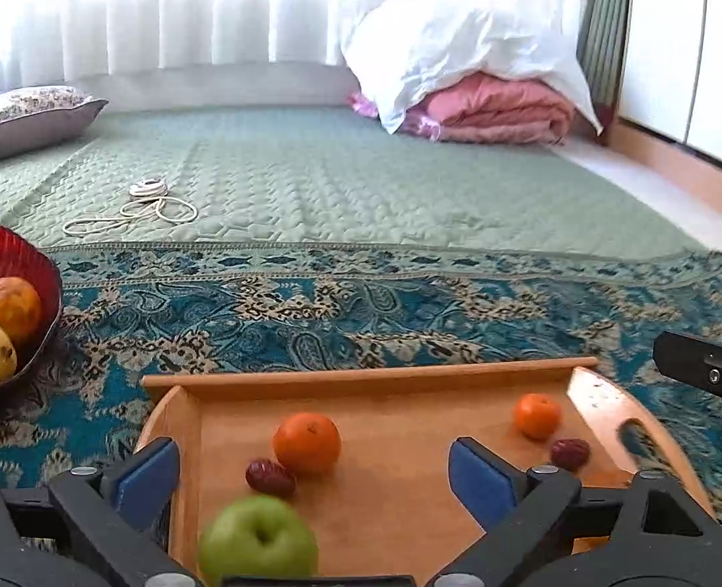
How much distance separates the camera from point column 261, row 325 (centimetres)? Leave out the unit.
42.6

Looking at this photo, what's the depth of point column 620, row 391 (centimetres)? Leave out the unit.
35.6

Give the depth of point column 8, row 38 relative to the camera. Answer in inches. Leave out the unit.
45.0

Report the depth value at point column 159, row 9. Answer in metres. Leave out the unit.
1.258

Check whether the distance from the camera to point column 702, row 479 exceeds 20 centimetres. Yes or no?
yes

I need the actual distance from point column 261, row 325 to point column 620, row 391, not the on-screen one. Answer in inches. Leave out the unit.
12.3

